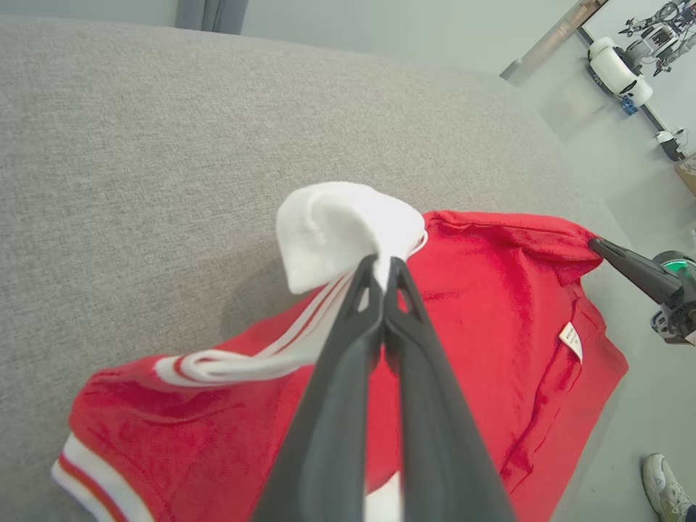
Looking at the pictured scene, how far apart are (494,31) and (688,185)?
300.6 centimetres

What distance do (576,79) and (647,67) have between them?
0.849 metres

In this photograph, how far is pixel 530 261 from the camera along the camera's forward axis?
0.311 m

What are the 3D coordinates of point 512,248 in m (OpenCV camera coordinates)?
(0.146, -0.011, 0.303)

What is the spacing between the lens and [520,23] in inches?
37.72

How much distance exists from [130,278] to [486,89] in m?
0.546

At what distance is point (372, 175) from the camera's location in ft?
0.934

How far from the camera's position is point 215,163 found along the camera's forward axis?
0.727 feet

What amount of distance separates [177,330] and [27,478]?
72 millimetres

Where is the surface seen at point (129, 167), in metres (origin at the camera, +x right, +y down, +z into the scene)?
(-0.119, -0.051, 0.196)

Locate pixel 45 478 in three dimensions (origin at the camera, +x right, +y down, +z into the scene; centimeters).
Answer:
(-11.0, 8.0, 13.1)

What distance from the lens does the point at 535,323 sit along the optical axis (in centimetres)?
29.0

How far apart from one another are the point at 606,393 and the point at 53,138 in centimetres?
45.5

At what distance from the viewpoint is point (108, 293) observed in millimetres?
165

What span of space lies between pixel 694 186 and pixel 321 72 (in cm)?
374.0

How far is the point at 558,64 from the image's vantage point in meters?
2.432

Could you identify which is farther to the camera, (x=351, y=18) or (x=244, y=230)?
(x=351, y=18)

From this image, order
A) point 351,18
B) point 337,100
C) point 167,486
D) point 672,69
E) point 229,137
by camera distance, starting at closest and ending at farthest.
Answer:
point 167,486, point 229,137, point 337,100, point 351,18, point 672,69

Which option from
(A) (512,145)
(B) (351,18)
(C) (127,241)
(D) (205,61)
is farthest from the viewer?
(B) (351,18)

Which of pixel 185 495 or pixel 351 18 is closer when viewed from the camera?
pixel 185 495

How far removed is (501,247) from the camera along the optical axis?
0.303m

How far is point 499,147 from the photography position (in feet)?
1.409

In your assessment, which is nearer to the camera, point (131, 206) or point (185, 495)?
point (185, 495)
